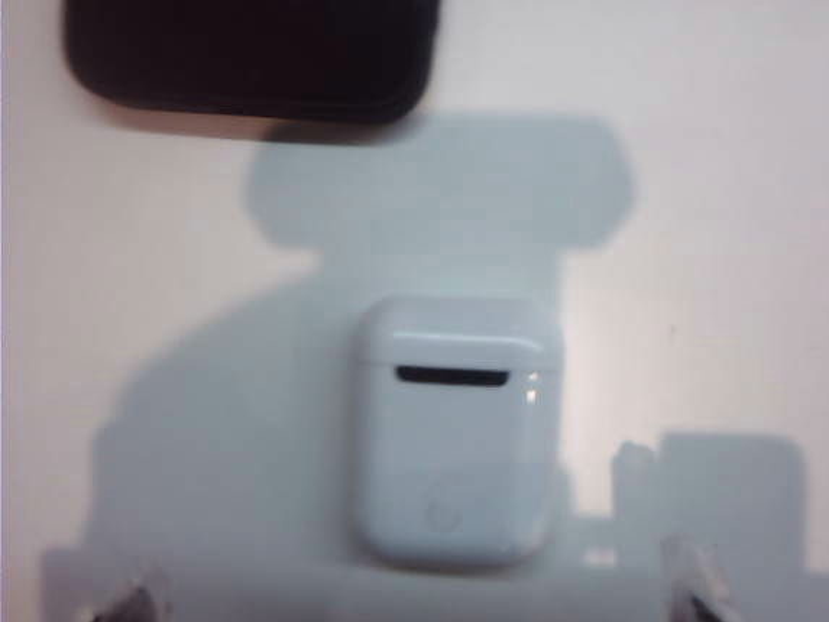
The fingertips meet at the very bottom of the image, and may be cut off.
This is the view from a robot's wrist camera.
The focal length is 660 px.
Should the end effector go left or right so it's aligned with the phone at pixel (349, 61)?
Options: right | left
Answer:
left
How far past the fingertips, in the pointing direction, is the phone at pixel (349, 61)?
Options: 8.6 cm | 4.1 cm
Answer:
8.6 cm
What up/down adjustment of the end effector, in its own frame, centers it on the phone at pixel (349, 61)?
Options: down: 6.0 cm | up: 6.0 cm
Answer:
up: 6.0 cm
